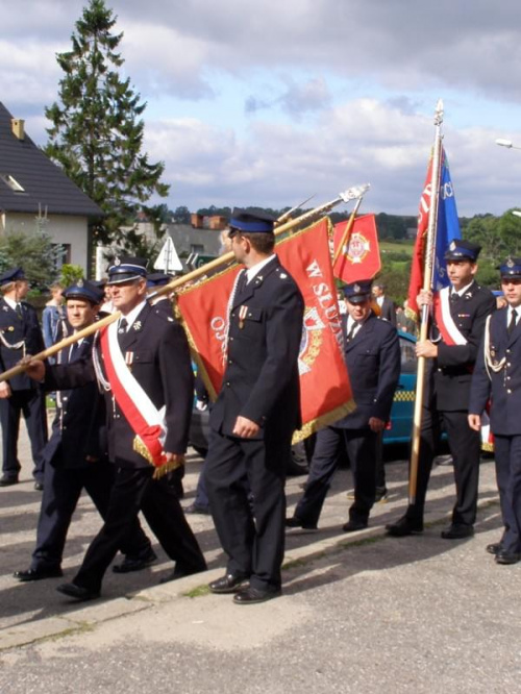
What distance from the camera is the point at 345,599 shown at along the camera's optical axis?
6012 mm

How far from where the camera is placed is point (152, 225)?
52.5m

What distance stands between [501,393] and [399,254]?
31496mm

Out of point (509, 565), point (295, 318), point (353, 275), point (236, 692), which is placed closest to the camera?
point (236, 692)

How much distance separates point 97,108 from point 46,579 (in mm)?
46497

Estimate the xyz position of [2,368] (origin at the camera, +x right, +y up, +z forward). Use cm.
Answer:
(-255, -21, 1075)

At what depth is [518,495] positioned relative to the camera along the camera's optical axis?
22.8 feet

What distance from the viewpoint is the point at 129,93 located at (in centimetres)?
5150

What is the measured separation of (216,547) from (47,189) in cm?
3993

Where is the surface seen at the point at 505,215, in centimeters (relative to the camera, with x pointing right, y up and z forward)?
(1603, 861, 7112)

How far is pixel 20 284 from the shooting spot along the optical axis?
35.6 ft

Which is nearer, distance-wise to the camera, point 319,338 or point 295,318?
point 295,318

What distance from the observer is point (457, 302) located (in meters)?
7.70

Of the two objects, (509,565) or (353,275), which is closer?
(509,565)

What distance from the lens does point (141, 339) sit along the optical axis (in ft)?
20.1

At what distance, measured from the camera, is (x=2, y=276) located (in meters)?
10.7

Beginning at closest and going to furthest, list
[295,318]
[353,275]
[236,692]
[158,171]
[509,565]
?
1. [236,692]
2. [295,318]
3. [509,565]
4. [353,275]
5. [158,171]

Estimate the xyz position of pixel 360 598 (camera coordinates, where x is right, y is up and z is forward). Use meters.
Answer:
(0.55, -1.40, 6.04)

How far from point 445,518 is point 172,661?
12.4ft

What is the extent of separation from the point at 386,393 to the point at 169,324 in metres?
2.82

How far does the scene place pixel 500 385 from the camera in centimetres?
711

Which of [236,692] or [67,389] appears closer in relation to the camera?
[236,692]

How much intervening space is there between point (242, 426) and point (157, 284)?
3.78m
